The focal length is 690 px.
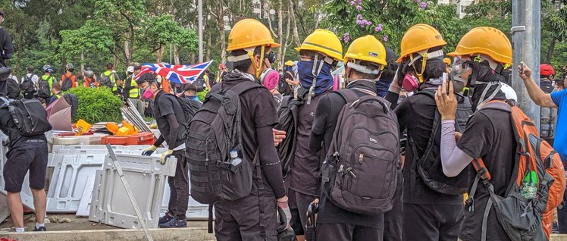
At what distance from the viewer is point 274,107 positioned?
459 centimetres

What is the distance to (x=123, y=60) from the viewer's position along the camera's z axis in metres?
42.7

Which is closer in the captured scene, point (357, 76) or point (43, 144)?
point (357, 76)

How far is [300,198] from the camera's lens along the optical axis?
582 cm

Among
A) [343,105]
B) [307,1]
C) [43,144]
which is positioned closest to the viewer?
[343,105]

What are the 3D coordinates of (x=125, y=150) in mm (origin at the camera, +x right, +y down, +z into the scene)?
(-2346, 444, 10281)

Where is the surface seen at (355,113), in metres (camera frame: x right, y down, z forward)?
(0.46, -0.05, 4.41)

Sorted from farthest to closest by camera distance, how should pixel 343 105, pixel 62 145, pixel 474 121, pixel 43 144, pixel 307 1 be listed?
pixel 307 1 → pixel 62 145 → pixel 43 144 → pixel 343 105 → pixel 474 121

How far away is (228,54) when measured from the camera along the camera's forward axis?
5312 millimetres

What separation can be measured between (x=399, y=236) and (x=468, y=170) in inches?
35.7

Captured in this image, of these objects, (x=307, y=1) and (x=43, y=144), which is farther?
(x=307, y=1)

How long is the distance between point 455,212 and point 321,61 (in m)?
1.80

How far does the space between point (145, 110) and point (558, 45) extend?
26.8m

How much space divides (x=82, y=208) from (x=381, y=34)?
6.63 metres

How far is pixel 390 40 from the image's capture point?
1353 cm

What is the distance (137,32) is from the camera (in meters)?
32.9

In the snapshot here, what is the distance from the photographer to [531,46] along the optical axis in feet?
21.0

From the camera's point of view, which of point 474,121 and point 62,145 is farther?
point 62,145

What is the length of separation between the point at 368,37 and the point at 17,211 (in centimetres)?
539

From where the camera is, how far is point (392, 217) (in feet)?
16.6

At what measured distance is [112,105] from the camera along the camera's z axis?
18672 mm

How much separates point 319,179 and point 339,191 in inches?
51.0

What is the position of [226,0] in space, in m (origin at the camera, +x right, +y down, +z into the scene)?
(-4.29, -9.00, 51.88)
